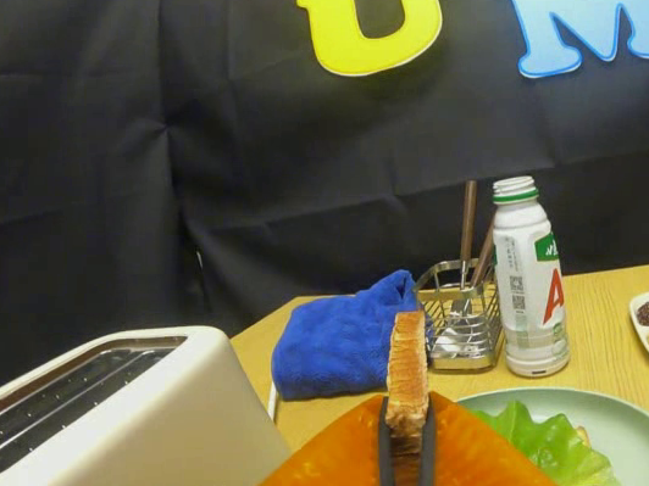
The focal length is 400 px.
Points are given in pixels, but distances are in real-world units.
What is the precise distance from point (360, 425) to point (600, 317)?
402mm

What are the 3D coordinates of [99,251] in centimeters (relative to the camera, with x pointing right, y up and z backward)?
(-54.1, -2.3, -84.2)

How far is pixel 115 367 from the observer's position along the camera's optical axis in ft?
0.617

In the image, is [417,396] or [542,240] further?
[542,240]

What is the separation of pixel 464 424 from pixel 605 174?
63.8 centimetres

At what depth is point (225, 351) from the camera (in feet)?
0.636

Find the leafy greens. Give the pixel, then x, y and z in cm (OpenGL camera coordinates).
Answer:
(548, 443), at (13.5, -15.2, -19.6)

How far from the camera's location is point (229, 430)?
6.87 inches

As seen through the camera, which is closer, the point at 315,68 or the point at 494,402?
the point at 494,402

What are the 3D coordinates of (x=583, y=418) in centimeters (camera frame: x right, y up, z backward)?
(17.7, -14.9, -21.6)

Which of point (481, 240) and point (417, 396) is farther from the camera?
point (481, 240)

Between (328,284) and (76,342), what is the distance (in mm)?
615

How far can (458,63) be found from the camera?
0.627 m

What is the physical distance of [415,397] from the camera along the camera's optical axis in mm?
121

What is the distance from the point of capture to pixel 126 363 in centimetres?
19.1

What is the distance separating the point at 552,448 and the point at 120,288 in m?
0.938

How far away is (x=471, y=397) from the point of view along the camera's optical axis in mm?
275

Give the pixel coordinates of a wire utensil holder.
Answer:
[459,317]

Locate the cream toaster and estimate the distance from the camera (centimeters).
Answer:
(105, 439), 11.5 centimeters

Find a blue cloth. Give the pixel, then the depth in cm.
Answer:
[340,341], 41.6 cm

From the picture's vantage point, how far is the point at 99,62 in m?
0.826

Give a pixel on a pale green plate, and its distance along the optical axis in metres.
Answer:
[648,452], 0.150 metres

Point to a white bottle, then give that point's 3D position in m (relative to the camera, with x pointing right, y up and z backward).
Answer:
(530, 281), at (0.170, -0.039, -0.301)
